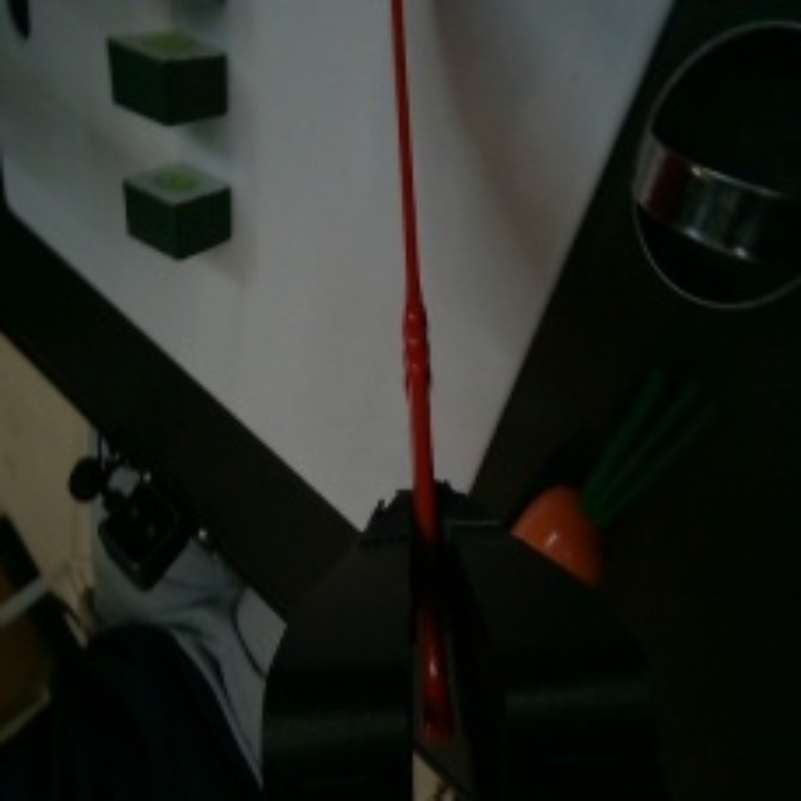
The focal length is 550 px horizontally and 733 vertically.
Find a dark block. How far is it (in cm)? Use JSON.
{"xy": [169, 75], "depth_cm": 23.0}
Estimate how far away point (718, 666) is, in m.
0.234
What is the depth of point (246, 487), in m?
0.363
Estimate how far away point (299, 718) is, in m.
0.070
